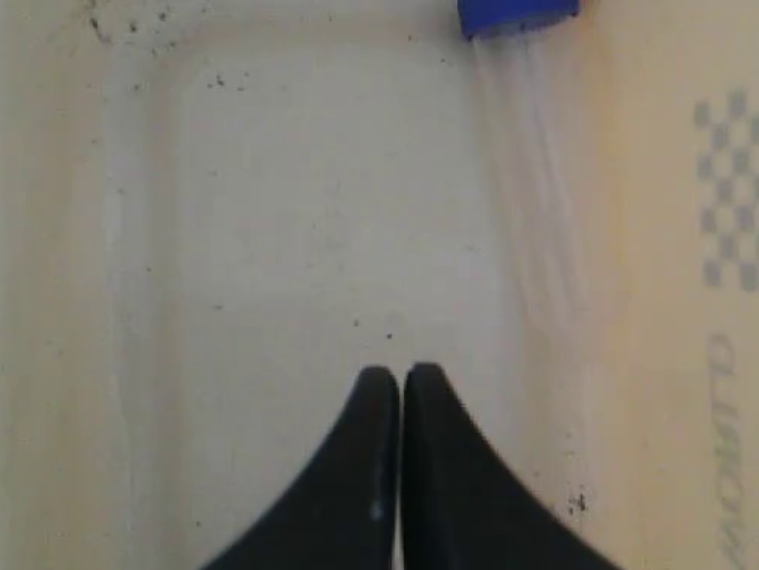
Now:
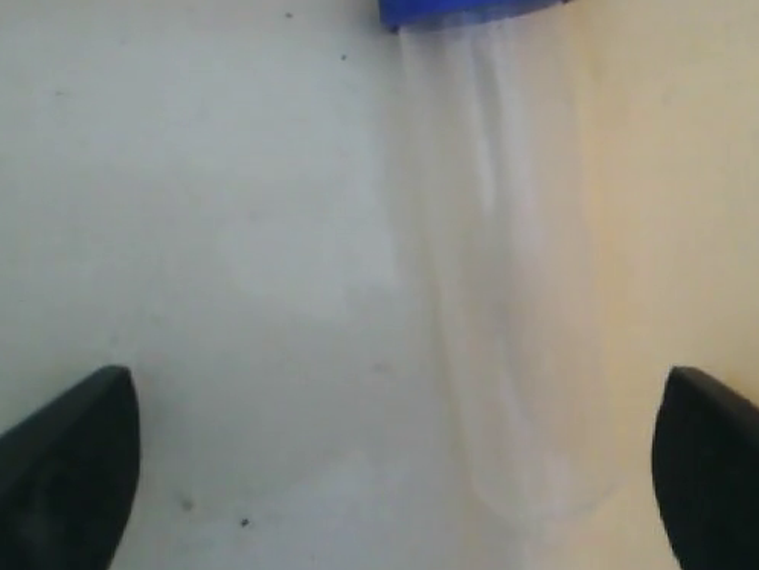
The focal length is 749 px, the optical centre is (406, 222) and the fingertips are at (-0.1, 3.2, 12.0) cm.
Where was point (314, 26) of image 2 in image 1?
[426, 43]
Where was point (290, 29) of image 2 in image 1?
[412, 47]
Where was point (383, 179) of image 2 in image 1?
[468, 134]
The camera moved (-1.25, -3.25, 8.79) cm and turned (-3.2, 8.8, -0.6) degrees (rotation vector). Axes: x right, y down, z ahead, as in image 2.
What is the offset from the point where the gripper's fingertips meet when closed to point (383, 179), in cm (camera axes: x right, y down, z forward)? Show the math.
Same point in image 1: (468, 134)
Lens distortion: small
With the camera's turn undone = (468, 134) rotated by (3.2, -8.8, 0.6) degrees = (354, 91)
Disparity in y = 91 - 179 = -88 px
Pixels from centre = 91 - 222 = -131 px
Depth = (focal length * move down - pixels from centre * move ahead) / disparity = (749 * (-3.25) - (-131) * 8.79) / (-88) = (-2434.25 - (-1151.49)) / (-88) = -1282.76 / (-88) = 14.6 cm
Right of the camera = (x - centre x) * depth / focal length = (383 - 406) * 14.6 / 749 = -0.4 cm
Down from the camera = (y - centre y) * depth / focal length = (179 - 222) * 14.6 / 749 = -0.8 cm
From the fingertips = (right, down, depth) - fingertips = (-0.4, -0.8, 14.6) - (-0.1, 3.2, 12.0) = (-0.3, -4.0, 2.6) cm
Between the fingers? no
